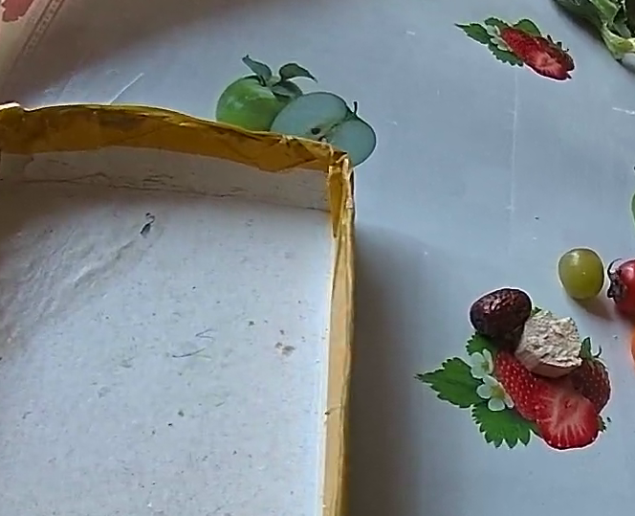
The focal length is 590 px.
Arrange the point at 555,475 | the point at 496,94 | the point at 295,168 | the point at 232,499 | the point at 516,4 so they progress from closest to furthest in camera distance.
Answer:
the point at 232,499
the point at 555,475
the point at 295,168
the point at 496,94
the point at 516,4

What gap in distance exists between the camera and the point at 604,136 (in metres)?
0.364

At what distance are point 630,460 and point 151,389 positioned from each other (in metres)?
0.207

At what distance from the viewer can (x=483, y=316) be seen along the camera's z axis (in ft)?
0.820

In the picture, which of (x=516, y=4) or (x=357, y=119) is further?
(x=516, y=4)

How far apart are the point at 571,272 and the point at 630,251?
0.226 ft

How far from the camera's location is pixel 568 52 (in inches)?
16.27

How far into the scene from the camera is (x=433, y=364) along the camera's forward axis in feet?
0.802

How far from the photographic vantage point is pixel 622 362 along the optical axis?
0.262 metres

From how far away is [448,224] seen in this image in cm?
30.1

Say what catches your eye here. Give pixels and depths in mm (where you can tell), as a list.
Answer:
- yellow-rimmed white tray (339, 315)
- dark date (499, 315): 248 mm
- pale cut slice (551, 346): 244 mm

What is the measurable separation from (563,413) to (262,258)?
0.151 metres

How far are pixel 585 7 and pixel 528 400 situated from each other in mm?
393

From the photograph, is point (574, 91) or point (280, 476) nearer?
point (280, 476)

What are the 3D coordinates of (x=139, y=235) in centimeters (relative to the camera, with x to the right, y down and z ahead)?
(-8.2, -1.3, 26.6)

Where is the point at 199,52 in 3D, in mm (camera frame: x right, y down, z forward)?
(-75, -131, 351)

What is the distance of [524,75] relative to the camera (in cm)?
37.7

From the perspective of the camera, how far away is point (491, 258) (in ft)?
0.957
